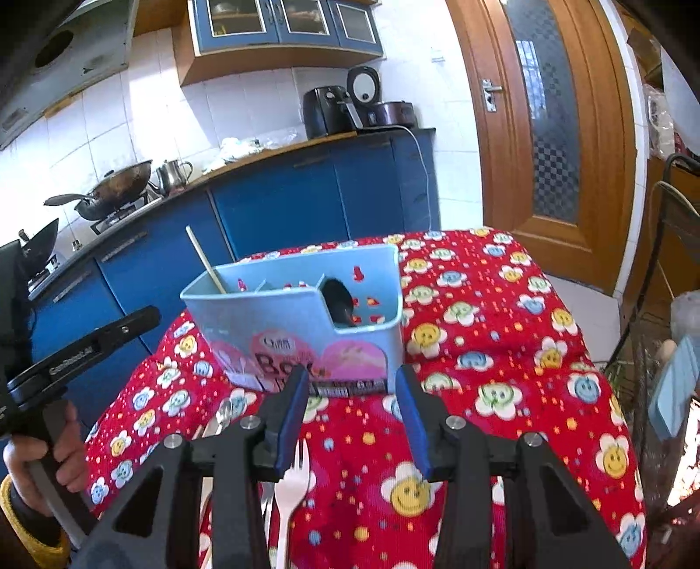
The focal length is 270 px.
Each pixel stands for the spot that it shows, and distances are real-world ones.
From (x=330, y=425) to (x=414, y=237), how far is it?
0.36 m

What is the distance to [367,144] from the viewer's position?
980 millimetres

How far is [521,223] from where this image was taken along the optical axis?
1.19 m

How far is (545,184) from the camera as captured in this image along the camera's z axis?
0.98 m

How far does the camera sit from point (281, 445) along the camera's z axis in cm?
7.1

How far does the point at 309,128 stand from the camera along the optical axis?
1110 mm

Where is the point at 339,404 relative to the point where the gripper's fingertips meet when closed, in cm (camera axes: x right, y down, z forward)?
(-1.1, 4.9, 8.8)

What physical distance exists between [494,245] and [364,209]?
789 millimetres

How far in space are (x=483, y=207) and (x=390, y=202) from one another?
1.850 feet

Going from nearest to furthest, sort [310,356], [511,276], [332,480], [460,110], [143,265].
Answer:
[332,480]
[310,356]
[511,276]
[143,265]
[460,110]

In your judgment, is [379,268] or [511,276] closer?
[379,268]

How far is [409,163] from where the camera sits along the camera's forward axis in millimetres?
1204

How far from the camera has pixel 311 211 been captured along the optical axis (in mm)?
907

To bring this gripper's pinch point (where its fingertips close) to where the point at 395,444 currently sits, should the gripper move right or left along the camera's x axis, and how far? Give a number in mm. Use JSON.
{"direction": "right", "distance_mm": 31}

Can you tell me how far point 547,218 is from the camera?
3.477ft

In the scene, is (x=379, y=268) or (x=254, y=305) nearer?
(x=254, y=305)

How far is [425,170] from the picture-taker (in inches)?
51.64

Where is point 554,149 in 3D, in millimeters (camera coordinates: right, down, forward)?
(970, -737, 839)

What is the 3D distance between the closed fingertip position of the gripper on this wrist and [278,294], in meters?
0.08

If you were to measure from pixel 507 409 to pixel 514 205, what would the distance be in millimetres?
1375

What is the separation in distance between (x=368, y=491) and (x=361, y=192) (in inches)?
42.32

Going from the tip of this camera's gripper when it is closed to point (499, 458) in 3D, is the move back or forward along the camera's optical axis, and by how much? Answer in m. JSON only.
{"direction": "back", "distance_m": 0.067}

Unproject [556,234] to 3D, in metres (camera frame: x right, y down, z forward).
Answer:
(1.068, -0.361, 1.062)

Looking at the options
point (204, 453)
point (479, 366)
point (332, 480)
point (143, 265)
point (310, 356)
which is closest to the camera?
point (204, 453)

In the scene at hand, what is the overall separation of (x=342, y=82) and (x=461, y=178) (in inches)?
38.25

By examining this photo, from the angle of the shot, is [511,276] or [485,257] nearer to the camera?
[511,276]

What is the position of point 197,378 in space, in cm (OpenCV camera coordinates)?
(-18.5, 8.9, 27.7)
